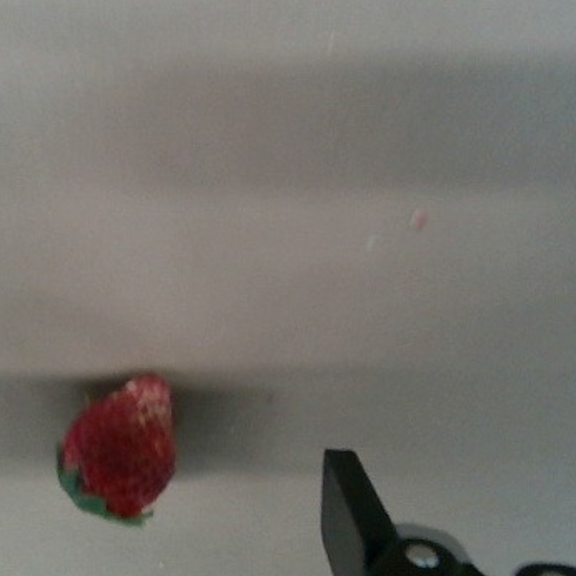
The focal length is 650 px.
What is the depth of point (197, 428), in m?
0.188
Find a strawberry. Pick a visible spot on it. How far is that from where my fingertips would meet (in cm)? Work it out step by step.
Where the fingertips would meet: pixel (151, 465), depth ~ 16.4 cm
Strawberry: pixel (117, 453), depth ~ 16.3 cm
Ahead = object depth - fingertip depth = 16.3 - 16.4 = -0.1 cm
Right of the fingertips ~ -0.9 cm
Down from the fingertips ~ -0.3 cm
Straight-line distance = sqrt(ahead**2 + right**2 + down**2) = sqrt((-0.1)**2 + (-0.9)**2 + (-0.3)**2) = 1.0 cm
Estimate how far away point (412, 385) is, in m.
0.181
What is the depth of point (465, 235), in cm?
16.6
